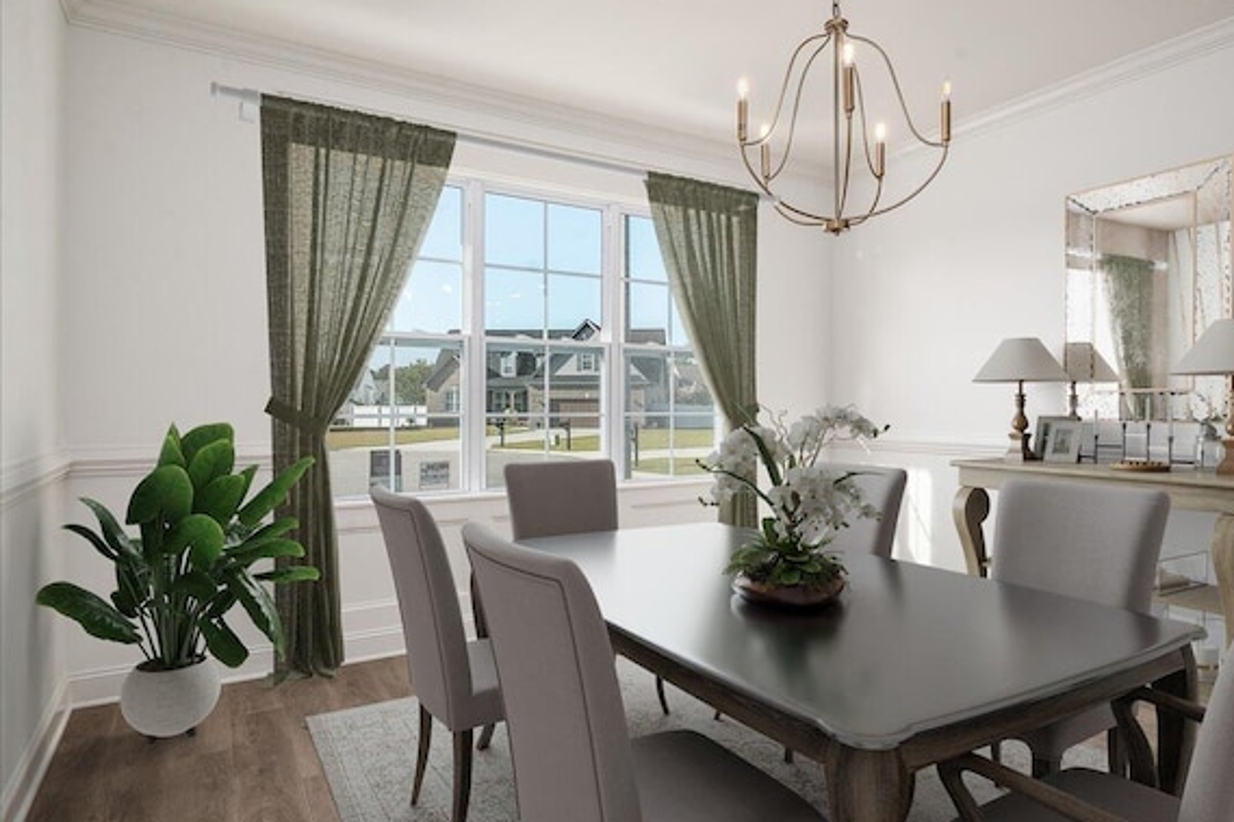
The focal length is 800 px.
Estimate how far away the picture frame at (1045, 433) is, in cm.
392.2
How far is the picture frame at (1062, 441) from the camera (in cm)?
384.8
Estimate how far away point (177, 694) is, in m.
2.746
